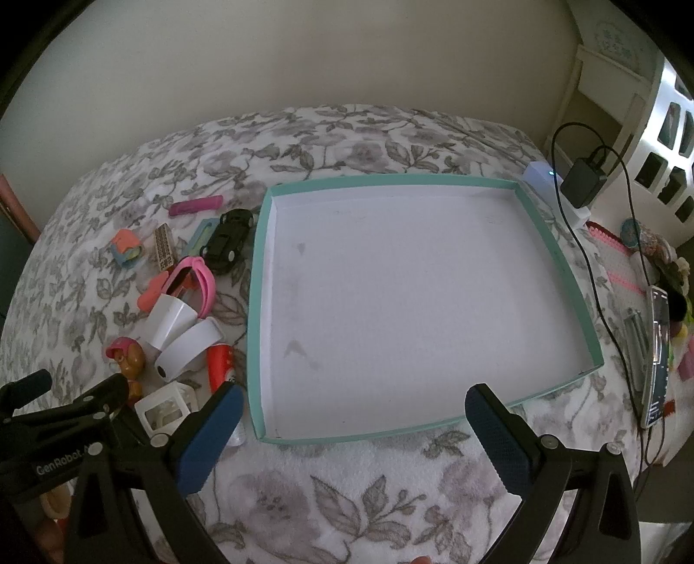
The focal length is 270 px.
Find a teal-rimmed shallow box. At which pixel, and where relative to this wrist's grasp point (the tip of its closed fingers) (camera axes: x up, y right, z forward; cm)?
(260,269), offset (6.6, -7.5, 7.7)

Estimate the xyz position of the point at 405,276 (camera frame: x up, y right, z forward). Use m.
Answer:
(0.025, 0.046, 0.225)

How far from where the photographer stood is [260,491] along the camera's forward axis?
0.497ft

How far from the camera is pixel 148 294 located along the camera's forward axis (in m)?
0.204

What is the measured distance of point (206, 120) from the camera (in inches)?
16.97

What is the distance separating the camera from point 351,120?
1.195 feet

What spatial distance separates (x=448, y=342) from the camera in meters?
0.198

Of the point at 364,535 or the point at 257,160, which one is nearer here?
the point at 364,535

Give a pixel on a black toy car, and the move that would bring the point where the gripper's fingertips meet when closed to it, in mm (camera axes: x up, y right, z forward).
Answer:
[228,241], offset (95, -115, 93)

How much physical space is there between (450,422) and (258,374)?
0.140 metres

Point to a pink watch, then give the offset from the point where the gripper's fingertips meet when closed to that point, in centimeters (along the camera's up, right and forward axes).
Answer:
(201,276), offset (6.1, -12.6, 6.6)

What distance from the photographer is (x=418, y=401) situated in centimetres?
18.1

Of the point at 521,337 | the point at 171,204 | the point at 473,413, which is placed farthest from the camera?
the point at 171,204

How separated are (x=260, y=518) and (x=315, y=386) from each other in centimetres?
11.5

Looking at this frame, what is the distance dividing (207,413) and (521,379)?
8.54 inches

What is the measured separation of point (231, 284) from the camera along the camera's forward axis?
23.0 cm

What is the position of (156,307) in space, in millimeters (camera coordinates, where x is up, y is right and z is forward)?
(-1, -159, 175)

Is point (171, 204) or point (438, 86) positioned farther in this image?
point (438, 86)

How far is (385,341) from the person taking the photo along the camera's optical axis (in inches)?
7.90

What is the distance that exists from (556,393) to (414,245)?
19.2 cm
